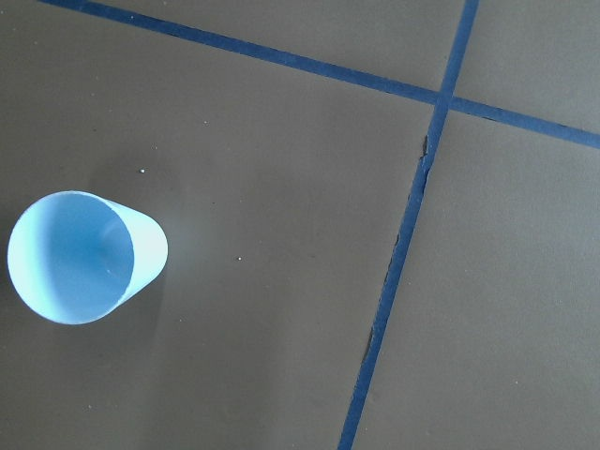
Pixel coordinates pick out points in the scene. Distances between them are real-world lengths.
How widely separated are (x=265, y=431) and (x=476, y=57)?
1.054 ft

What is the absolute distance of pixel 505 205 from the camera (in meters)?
0.321

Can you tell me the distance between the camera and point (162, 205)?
0.331 m

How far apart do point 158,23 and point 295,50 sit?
10.6 cm

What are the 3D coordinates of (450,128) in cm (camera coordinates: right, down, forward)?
(11.1, -7.0, 32.2)

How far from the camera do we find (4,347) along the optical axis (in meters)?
0.336

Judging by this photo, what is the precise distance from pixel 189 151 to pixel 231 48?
84 mm

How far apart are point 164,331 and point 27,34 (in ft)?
0.830

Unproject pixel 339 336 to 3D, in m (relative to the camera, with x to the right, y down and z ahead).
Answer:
(0.029, 0.085, 0.326)

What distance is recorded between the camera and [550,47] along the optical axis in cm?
31.8

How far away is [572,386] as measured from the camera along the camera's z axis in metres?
0.319

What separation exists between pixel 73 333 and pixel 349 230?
0.226 m

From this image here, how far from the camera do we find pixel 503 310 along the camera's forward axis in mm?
321

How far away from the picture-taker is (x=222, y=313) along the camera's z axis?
1.081 feet

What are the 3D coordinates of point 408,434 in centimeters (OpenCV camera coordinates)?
(8.0, 15.8, 32.4)

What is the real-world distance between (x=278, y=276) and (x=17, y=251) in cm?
16.9

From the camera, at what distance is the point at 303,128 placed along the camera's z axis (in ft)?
1.070

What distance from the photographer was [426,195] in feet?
1.059
